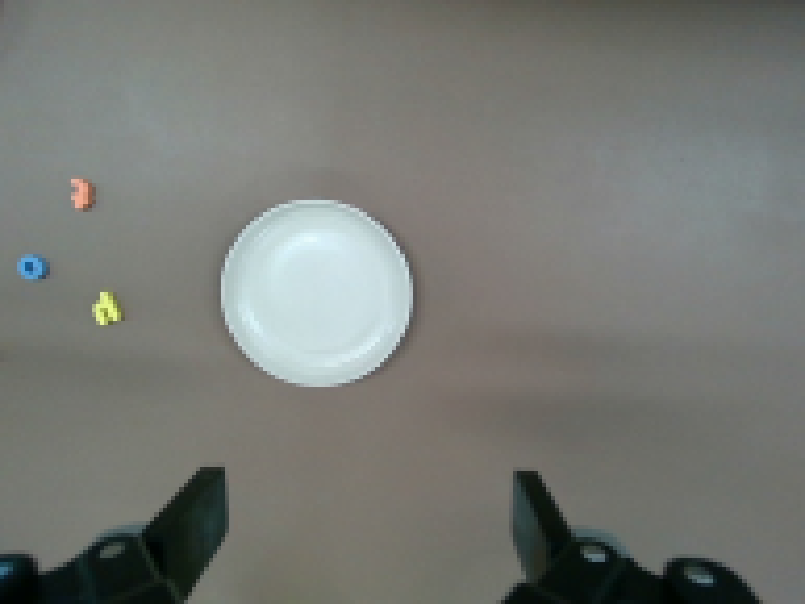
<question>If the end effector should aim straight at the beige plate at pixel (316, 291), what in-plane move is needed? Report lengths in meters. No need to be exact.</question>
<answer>left: 0.08 and up: 0.03</answer>
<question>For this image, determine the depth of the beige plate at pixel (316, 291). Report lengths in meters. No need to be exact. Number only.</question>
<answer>0.53</answer>
